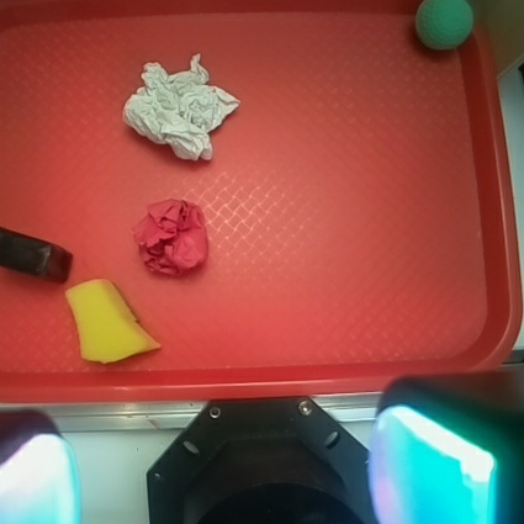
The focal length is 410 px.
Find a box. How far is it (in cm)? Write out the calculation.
Location: (25, 252)
Edge pixels: (20, 271), (31, 237)
Apparent span = √((31 - 20)² + (271 - 237)²) = 36 px
Physical span ≈ 2.2 cm
Depth = focal length · physical span / apparent span = 410 · 2.2 / 36 = 25.1 cm
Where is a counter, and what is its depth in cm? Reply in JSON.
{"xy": [100, 429], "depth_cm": 27.9}
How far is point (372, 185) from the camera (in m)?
0.290
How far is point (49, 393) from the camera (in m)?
0.266
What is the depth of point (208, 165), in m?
0.290
